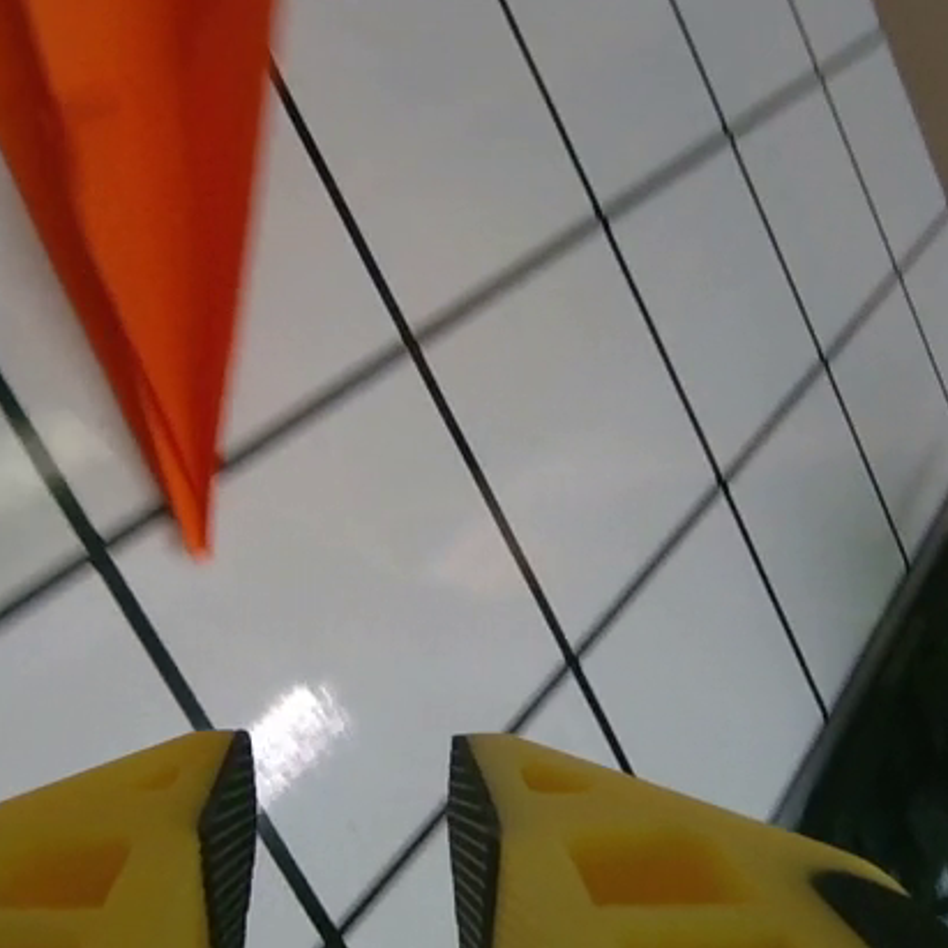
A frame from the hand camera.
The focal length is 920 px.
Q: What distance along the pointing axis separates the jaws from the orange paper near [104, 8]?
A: 14.1 cm
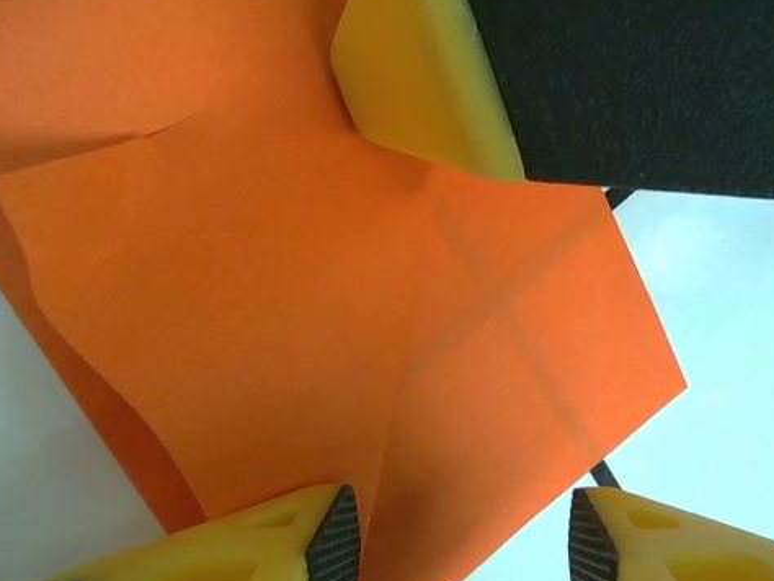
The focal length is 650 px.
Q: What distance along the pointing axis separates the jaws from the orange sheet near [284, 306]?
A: 1.8 cm
